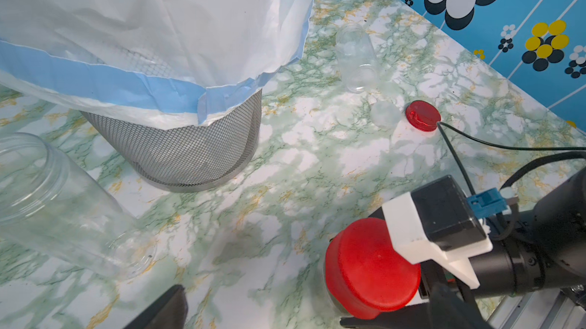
If the gripper is at the image centre, which way, right or left, must it move in the image to reach the tall jar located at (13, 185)? Format: JSON
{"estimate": "left"}
A hand reaching in from which edge of the photo is less likely to knock the white plastic bag located at (149, 37), left or right? Format: JSON
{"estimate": "right"}
